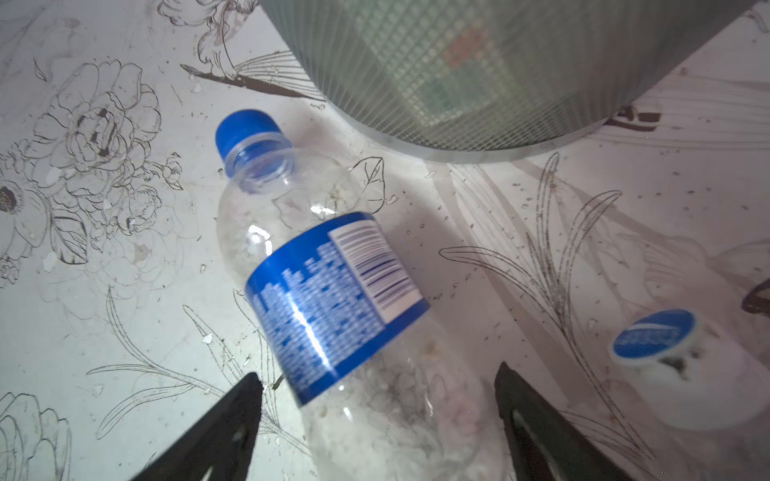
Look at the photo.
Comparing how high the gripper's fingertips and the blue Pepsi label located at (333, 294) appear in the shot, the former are lower.
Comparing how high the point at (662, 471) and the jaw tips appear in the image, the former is lower.
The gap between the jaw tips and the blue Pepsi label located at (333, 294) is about 4 cm.
